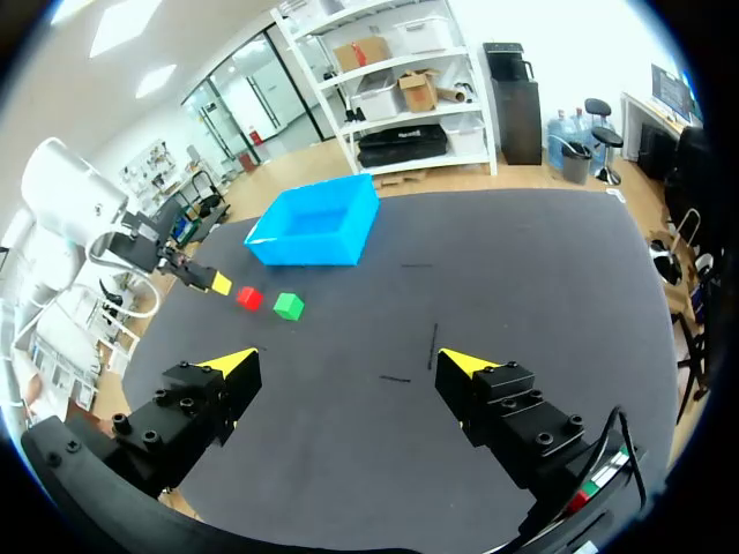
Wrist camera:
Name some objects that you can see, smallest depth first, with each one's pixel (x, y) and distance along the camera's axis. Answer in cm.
1. green cube: [289, 306]; 34.9 cm
2. red cube: [248, 298]; 40.0 cm
3. blue plastic bin: [326, 223]; 50.0 cm
4. cardboard box: [419, 91]; 118.8 cm
5. white metal shelf: [445, 107]; 124.2 cm
6. clear plastic storage box: [379, 96]; 129.6 cm
7. clear plastic storage box: [464, 132]; 138.2 cm
8. white metal shelf: [448, 159]; 158.1 cm
9. black case: [398, 144]; 169.9 cm

